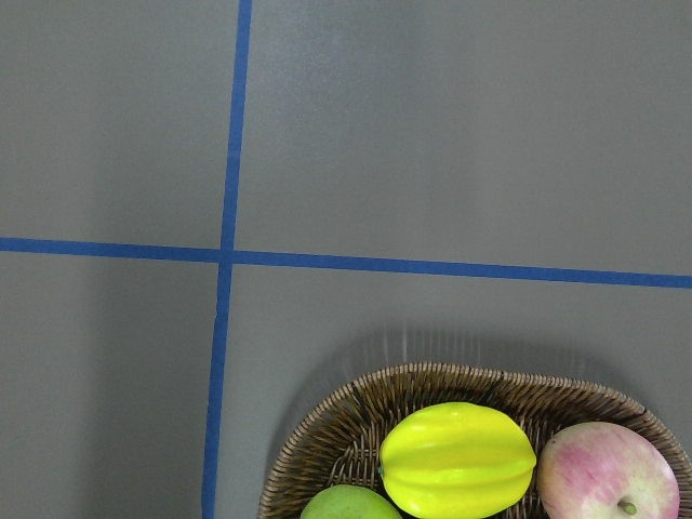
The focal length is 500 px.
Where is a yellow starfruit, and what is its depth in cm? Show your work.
Position in the image: (456, 460)
Endpoints: (381, 460), (535, 460)
Size in the image = 535 − 381 = 154 px
Actual size ≈ 10.0 cm
Distance = focal length × actual size ÷ size in the image = 500 × 10.0 ÷ 154 = 32.5 cm
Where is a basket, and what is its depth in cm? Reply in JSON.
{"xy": [346, 427], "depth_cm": 36.1}
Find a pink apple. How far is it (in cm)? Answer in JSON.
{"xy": [606, 476], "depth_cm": 30.1}
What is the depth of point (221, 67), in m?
0.388
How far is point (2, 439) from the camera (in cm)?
35.5
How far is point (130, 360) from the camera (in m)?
0.366
